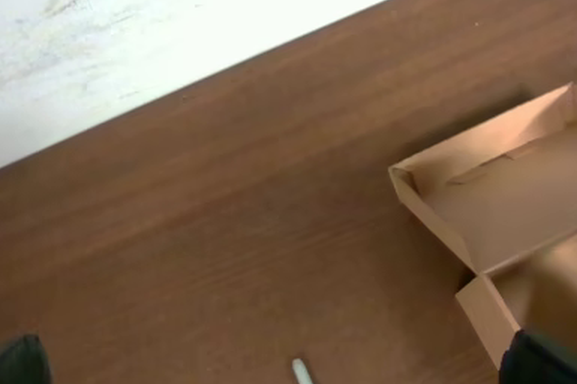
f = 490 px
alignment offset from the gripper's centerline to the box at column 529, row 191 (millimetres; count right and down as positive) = 211, 113
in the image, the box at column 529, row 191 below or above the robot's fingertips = above
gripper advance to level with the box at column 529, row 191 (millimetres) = 296
